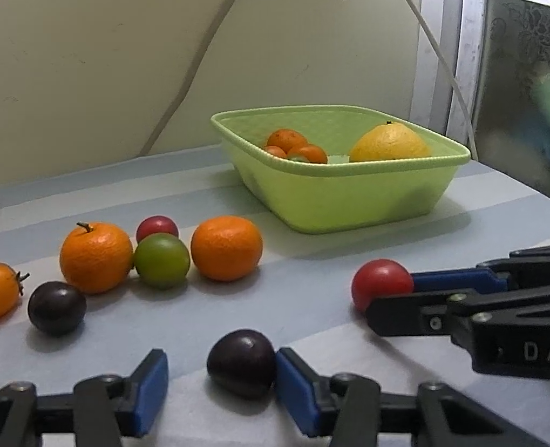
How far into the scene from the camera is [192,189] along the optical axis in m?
0.338

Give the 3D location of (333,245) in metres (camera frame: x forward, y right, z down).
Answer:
(0.260, 0.038, 0.014)

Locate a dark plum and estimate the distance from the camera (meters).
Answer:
(241,371), 0.142 meters

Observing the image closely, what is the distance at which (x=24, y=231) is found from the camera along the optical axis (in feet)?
0.875

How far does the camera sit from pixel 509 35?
18.97 inches

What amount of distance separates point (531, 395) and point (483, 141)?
0.539 m

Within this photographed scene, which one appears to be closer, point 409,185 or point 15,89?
point 409,185

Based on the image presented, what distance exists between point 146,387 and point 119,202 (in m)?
0.230

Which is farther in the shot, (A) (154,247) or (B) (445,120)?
(B) (445,120)

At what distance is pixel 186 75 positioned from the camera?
425 mm

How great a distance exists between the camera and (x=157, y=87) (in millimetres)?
414

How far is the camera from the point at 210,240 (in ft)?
0.684

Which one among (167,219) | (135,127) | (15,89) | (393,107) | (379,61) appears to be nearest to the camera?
(167,219)

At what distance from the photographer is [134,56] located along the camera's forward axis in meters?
0.384

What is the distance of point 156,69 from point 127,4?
8.2 centimetres

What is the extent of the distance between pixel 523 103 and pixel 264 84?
391mm

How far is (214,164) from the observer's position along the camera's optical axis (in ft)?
1.314

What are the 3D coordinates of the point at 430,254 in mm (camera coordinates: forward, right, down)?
(256, 105, 19)
